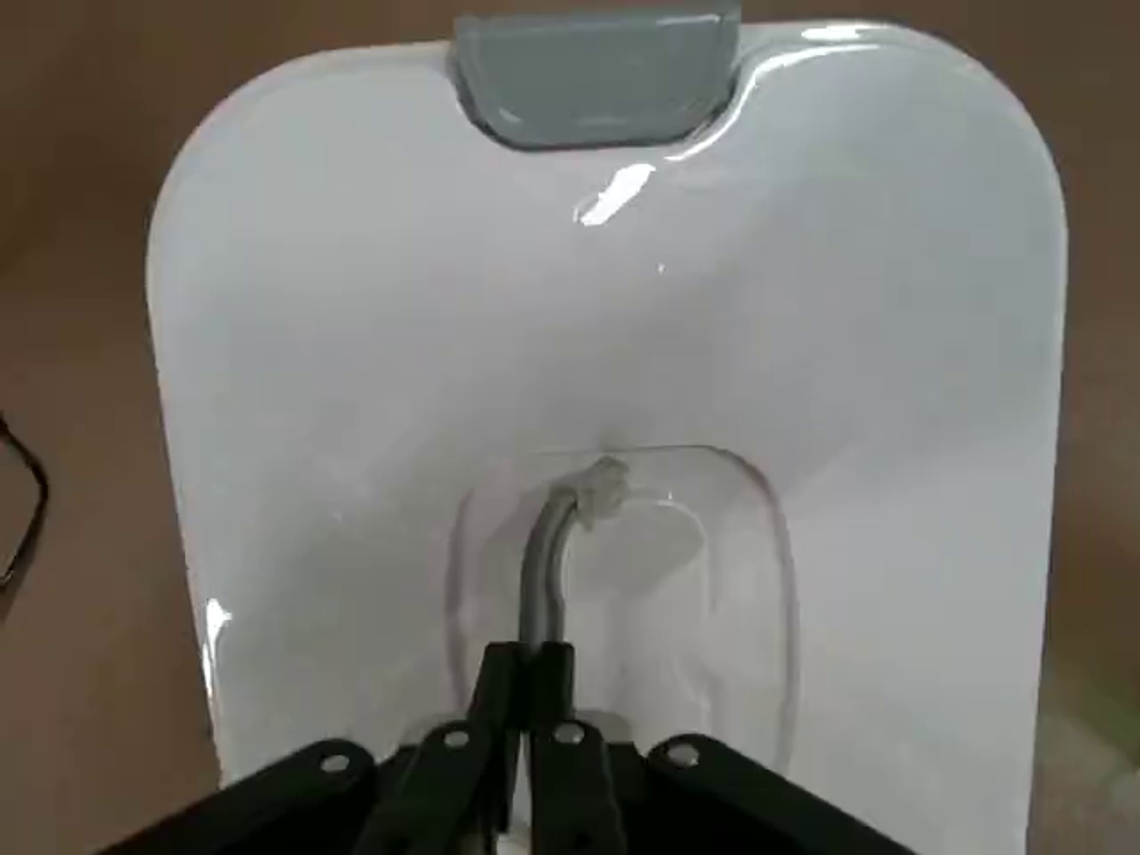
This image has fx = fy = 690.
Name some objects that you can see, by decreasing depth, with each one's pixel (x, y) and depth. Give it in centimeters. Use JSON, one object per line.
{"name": "black cable", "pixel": [24, 554], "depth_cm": 44.7}
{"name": "white plastic lid", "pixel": [374, 314], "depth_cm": 16.6}

